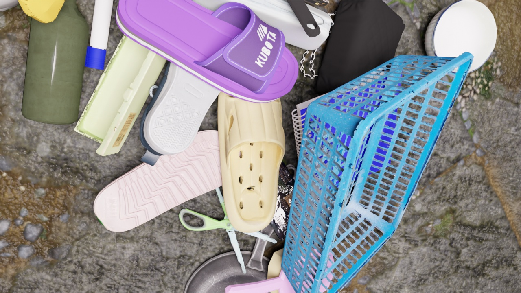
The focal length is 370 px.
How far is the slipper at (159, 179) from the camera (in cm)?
58.9
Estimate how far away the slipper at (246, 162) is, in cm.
57.3
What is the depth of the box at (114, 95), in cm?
54.7
